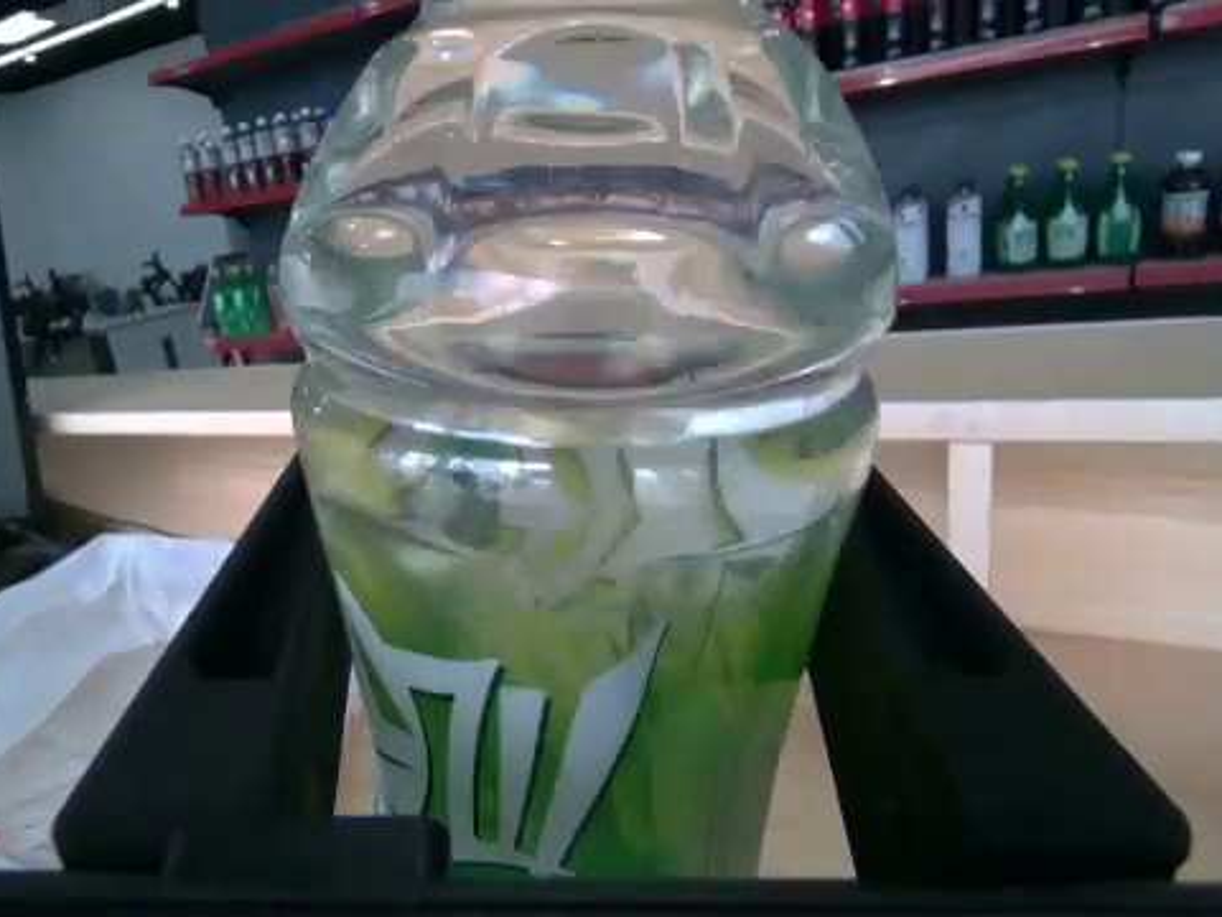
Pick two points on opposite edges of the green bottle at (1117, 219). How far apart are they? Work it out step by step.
Physical size: about 20.9 cm
Endpoints: (1117, 154), (1117, 263)
Apparent size = 263 - 154 = 109 px
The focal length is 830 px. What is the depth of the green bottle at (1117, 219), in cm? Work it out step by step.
Distance from the camera = focal length * physical size / apparent size = 830 * 20.9 / 109 = 159.1 cm
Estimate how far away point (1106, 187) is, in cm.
161.2
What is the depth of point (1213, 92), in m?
1.516
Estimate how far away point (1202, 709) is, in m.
0.410
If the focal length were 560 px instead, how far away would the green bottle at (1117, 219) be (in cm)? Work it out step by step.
Distance from the camera = focal length * physical size / apparent size = 560 * 20.9 / 109 = 107.4 cm
